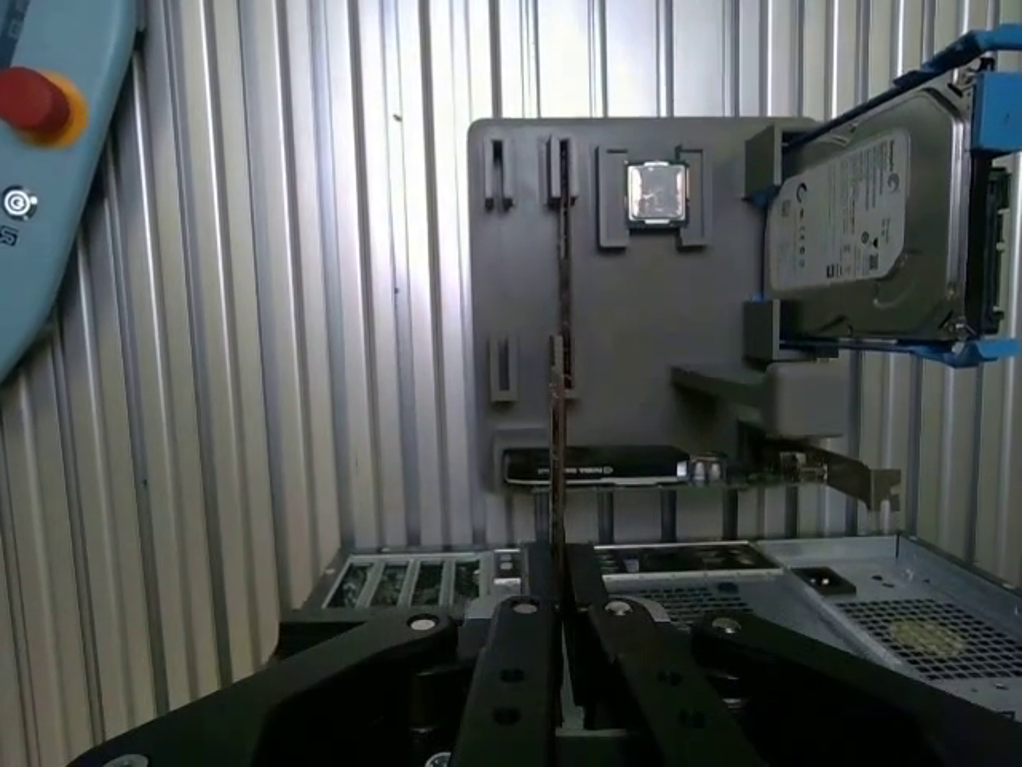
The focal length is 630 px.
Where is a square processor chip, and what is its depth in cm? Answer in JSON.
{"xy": [658, 194], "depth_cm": 35.0}
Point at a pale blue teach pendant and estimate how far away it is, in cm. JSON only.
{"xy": [50, 194], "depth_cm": 32.1}
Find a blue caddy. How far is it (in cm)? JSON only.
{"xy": [979, 50], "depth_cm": 21.7}
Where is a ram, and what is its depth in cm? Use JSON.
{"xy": [564, 288], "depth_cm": 36.2}
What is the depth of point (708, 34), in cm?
36.2
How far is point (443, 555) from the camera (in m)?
0.372
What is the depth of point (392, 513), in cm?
38.1
